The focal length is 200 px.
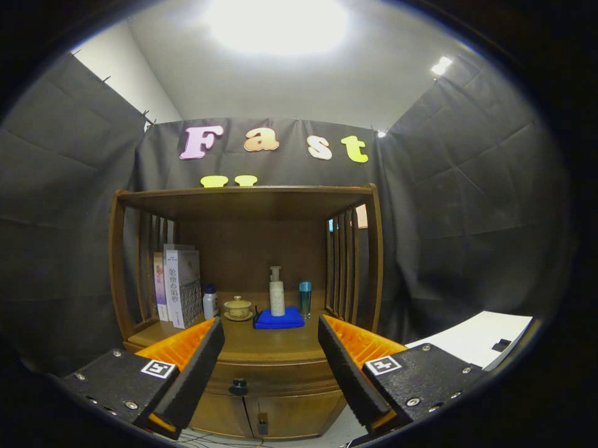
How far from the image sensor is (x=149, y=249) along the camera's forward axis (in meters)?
0.428

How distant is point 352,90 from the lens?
214.8 centimetres

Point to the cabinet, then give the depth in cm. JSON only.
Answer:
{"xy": [271, 345], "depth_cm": 38.6}

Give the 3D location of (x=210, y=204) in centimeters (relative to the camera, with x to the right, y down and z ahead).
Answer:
(-19.1, -5.1, 41.6)

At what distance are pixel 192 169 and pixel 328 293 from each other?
1.114 m

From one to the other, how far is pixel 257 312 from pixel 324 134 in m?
1.355

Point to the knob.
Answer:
(238,386)

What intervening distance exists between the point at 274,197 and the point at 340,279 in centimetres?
32.0

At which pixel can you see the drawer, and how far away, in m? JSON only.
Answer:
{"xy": [268, 376], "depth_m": 0.281}

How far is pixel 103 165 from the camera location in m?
0.684

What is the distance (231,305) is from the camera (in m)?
0.513

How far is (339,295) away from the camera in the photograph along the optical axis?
538mm

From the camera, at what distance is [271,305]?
0.564m

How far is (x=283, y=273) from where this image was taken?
0.663 metres

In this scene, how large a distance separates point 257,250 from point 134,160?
3.792 ft

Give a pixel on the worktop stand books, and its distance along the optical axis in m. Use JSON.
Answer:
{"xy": [178, 287], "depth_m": 0.410}

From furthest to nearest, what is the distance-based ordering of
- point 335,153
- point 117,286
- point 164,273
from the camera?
1. point 335,153
2. point 164,273
3. point 117,286

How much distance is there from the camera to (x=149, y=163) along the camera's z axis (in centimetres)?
99.5

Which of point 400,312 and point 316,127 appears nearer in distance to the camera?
point 400,312

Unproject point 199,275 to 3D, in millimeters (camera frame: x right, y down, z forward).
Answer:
(-308, 188, 567)

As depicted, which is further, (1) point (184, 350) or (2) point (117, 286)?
(2) point (117, 286)

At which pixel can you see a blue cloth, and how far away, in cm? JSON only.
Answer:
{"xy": [279, 318], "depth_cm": 51.7}
